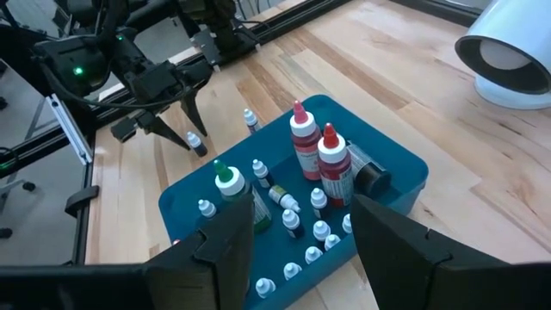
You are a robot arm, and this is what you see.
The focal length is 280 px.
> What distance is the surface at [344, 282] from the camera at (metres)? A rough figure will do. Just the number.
0.28
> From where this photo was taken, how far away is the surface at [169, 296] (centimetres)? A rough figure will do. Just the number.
4
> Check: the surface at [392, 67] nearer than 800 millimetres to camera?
Yes.
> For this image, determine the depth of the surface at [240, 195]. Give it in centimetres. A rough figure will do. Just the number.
28
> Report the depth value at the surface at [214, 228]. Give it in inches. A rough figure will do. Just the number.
3
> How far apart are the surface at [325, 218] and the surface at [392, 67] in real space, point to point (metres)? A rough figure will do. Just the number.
0.31
